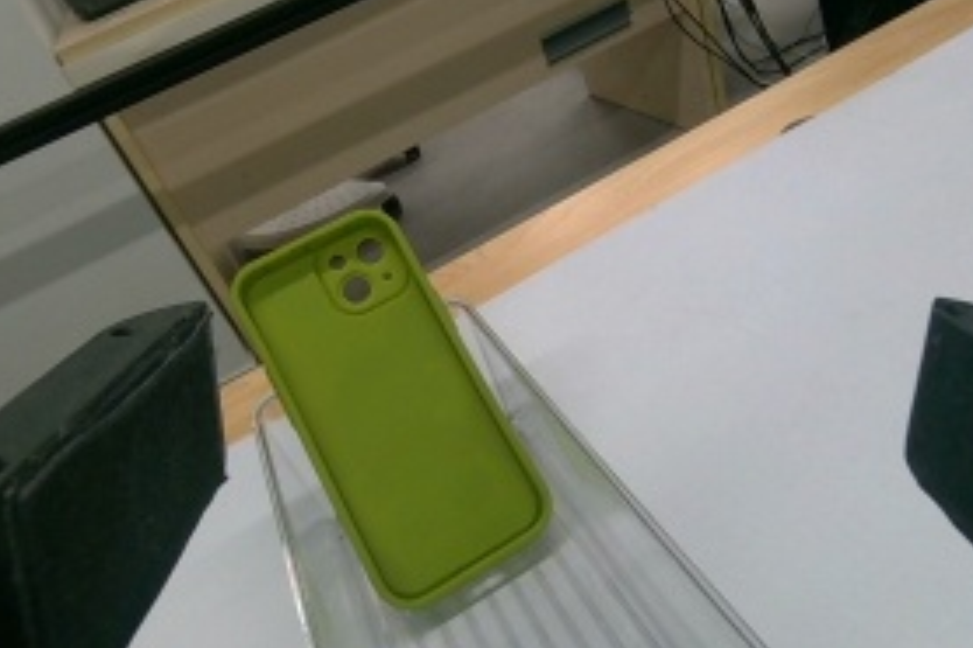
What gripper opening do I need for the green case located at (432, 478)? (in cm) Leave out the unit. 7.4
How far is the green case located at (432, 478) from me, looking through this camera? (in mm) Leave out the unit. 304
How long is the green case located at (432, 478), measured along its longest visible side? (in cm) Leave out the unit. 15.4
